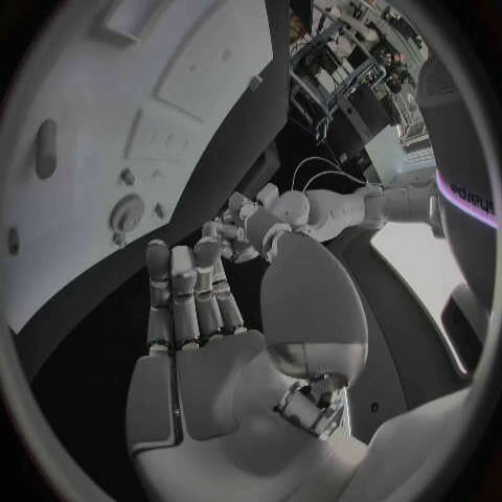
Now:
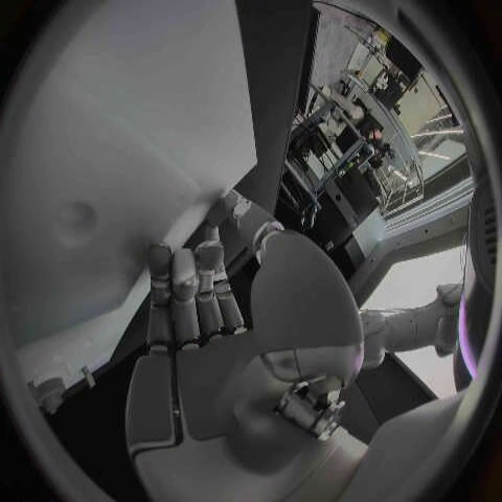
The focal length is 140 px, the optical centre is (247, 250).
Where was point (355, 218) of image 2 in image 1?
[367, 132]
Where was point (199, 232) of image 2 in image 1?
[245, 95]
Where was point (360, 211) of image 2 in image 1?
[372, 126]
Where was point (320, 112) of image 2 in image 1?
[328, 31]
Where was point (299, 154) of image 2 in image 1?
[310, 70]
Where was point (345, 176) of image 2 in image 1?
[356, 91]
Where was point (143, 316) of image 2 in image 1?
[201, 167]
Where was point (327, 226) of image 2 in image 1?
[341, 139]
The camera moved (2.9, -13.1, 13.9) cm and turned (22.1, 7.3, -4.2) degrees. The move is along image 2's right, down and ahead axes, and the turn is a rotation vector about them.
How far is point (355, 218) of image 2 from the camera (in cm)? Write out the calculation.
Same point in image 1: (367, 132)
Lens distortion: too large to triangulate
Depth ≈ 81.2 cm
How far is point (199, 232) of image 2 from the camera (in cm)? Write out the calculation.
Same point in image 1: (245, 95)
Lens distortion: too large to triangulate
Depth ≈ 14.4 cm
